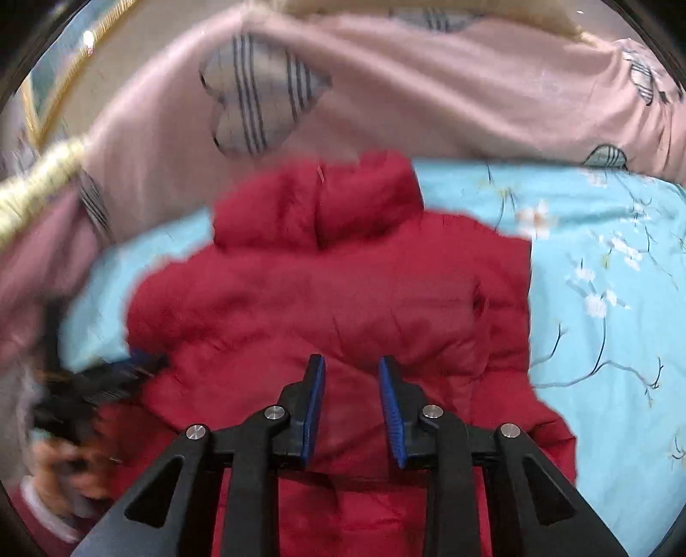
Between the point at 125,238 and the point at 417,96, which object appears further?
the point at 125,238

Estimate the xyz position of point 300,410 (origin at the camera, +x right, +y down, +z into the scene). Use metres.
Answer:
(-0.015, 0.039, 0.081)

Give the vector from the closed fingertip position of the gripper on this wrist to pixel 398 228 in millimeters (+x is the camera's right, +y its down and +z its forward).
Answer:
(51, -104, 139)

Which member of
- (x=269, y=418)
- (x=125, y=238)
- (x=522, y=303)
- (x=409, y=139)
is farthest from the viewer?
(x=125, y=238)

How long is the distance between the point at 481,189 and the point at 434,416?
1.026ft

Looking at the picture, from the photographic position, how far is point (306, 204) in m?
0.276

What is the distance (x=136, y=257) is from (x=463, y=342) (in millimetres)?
626

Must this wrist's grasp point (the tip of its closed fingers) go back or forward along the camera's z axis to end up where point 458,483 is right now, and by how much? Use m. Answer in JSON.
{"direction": "back", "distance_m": 0.081}

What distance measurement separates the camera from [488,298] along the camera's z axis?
0.155m

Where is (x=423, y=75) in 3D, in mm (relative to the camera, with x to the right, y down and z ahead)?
(100, -287, 250)

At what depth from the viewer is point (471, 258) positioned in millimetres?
173

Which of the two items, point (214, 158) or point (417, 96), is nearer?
point (417, 96)

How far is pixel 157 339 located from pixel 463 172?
1.341ft

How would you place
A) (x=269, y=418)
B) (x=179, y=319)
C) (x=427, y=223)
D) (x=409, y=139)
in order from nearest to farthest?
(x=269, y=418), (x=179, y=319), (x=427, y=223), (x=409, y=139)

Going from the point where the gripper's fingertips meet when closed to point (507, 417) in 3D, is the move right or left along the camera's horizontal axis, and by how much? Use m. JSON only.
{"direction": "right", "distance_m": 0.091}

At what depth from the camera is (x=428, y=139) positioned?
310 mm

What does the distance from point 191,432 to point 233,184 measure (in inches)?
16.25

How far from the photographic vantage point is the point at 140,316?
194mm

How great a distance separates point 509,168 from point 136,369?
49.3 centimetres

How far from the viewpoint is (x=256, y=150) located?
0.339 m

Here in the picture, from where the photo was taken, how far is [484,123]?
266 mm

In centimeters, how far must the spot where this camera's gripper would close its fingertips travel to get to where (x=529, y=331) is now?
13.4

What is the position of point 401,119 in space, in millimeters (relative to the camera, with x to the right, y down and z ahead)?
(71, -233, 295)

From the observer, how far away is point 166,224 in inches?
17.58

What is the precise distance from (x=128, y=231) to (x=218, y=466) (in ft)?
2.164

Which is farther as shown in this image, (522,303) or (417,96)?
(417,96)

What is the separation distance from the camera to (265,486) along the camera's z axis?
49 millimetres
